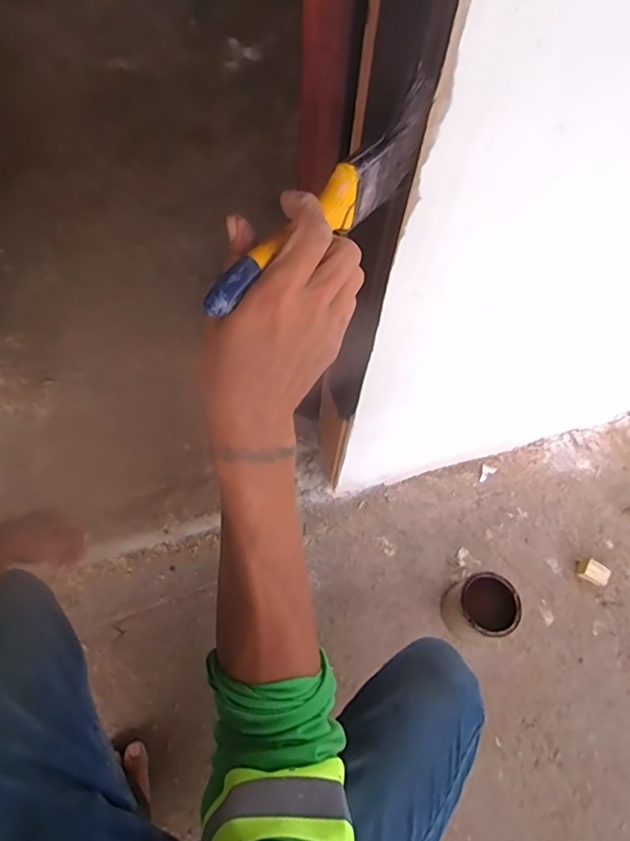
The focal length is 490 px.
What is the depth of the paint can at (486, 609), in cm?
84.7
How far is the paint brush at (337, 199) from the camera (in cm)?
29.9
